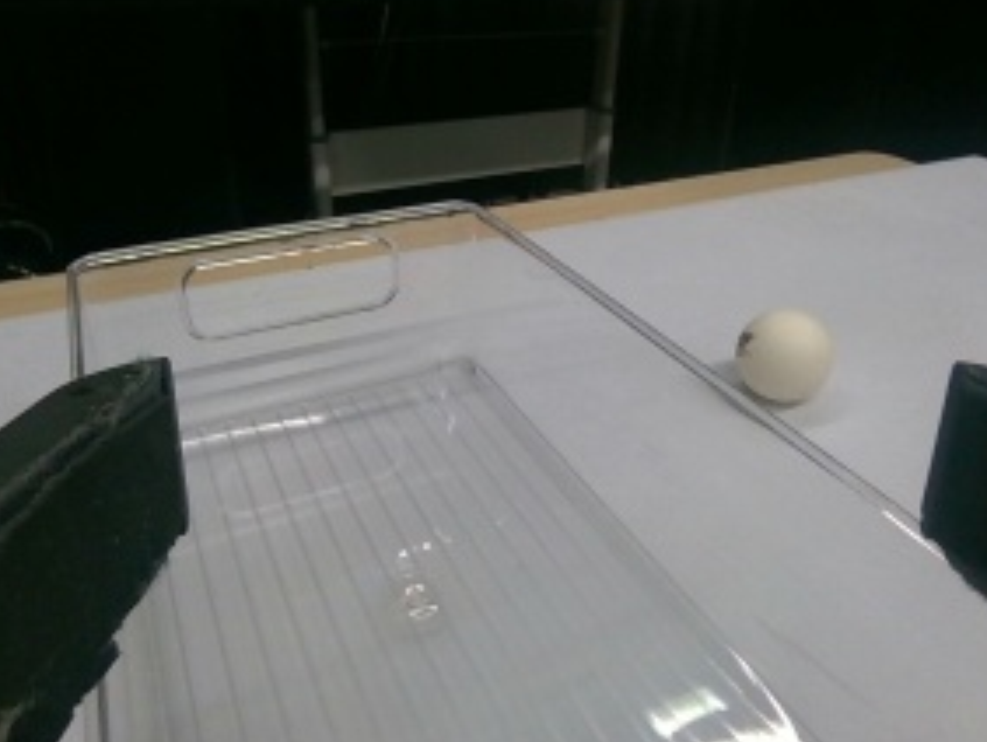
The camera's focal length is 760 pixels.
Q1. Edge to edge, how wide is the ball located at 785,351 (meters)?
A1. 0.040 m

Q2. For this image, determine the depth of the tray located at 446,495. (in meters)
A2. 0.287 m

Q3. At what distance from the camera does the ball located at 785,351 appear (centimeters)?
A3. 32.0 cm

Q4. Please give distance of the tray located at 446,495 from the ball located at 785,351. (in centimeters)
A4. 15.5 cm

